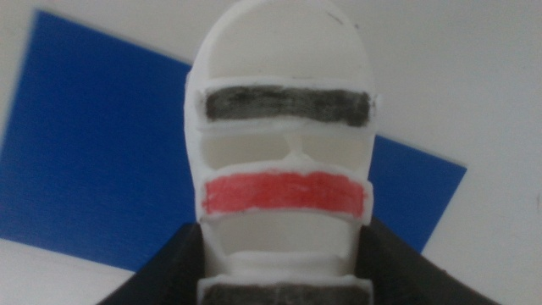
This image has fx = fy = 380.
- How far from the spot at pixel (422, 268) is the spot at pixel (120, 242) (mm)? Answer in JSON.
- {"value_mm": 144}
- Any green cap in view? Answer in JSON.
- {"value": false}
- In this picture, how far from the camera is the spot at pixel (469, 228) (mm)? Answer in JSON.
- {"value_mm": 207}
